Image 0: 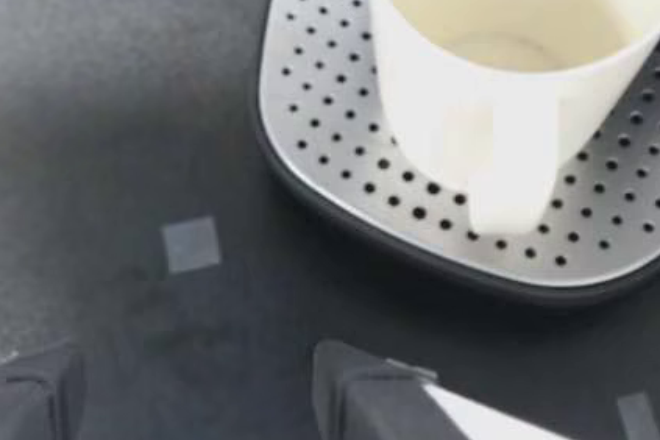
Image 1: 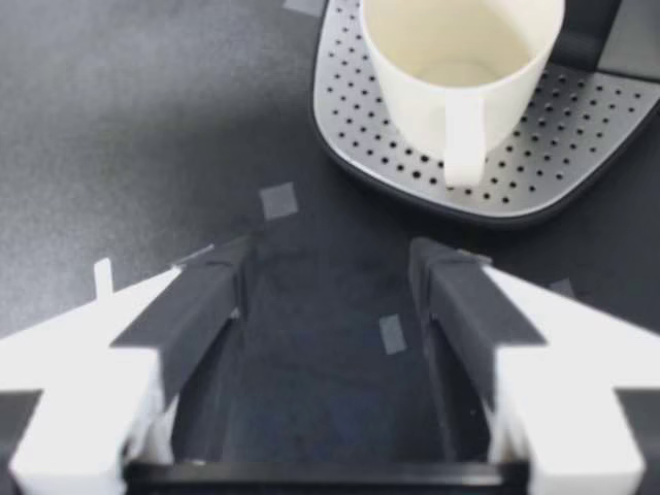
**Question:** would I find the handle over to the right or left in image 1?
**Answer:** right

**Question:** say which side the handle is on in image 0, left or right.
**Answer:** right

